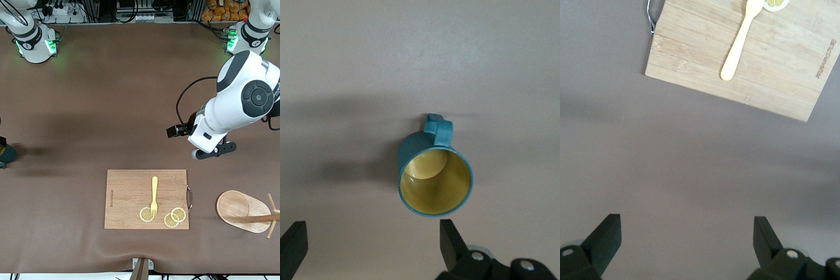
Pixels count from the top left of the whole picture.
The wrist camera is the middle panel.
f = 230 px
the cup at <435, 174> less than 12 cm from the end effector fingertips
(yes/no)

no

